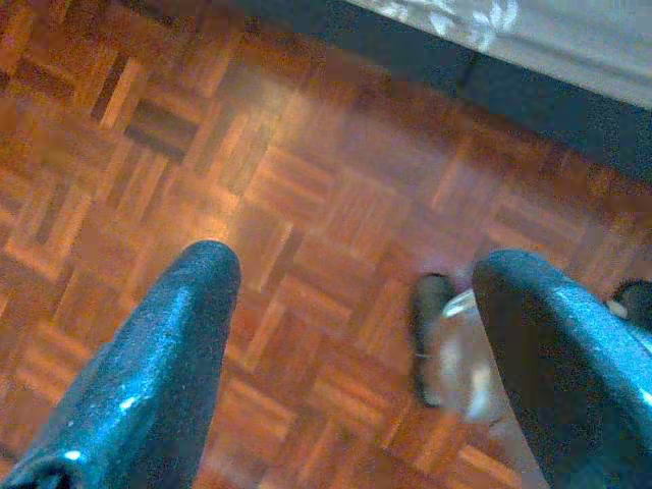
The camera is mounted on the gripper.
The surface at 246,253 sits 715 millimetres from the camera.
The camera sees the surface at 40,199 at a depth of 787 millimetres.
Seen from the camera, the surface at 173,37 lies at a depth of 724 millimetres.
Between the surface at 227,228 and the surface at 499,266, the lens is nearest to the surface at 499,266.
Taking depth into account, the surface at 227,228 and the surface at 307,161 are 183 millimetres apart.
